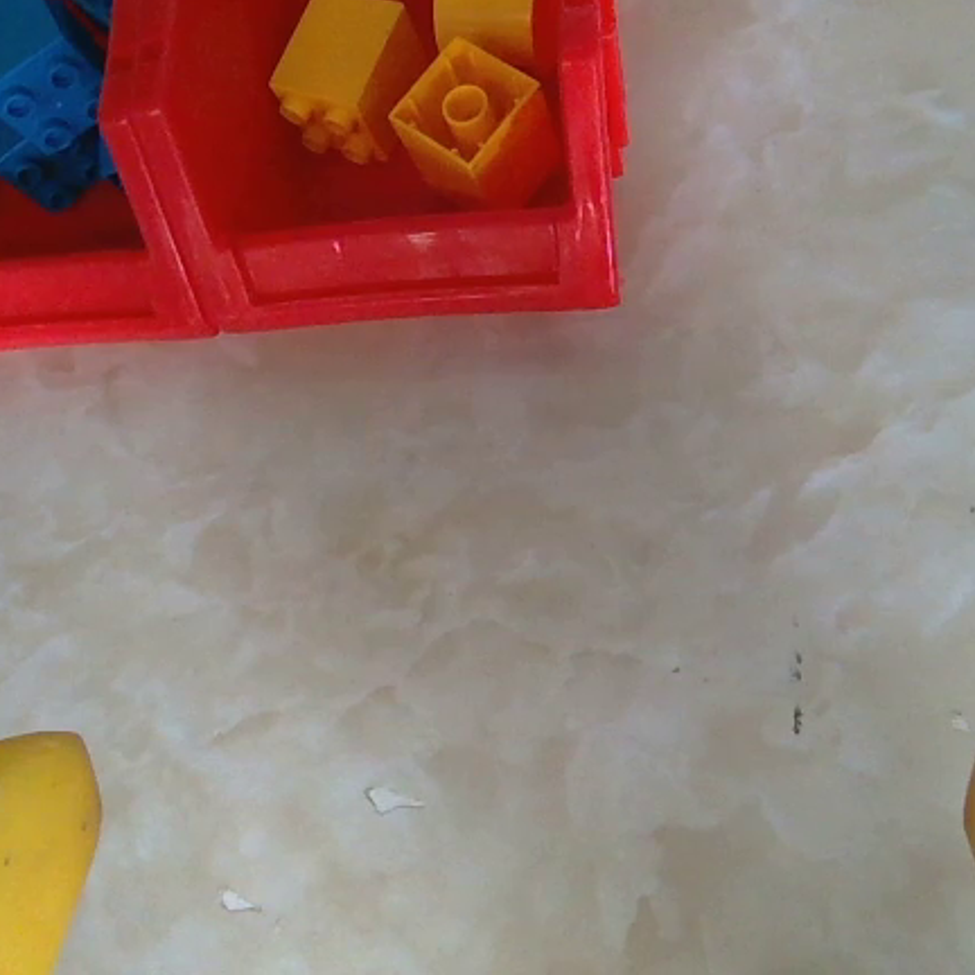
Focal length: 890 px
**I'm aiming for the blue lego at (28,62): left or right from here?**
Left

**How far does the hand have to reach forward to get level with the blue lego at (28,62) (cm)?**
21.2 cm

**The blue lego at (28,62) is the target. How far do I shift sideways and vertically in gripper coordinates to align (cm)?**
14.6 cm to the left and 6.1 cm up

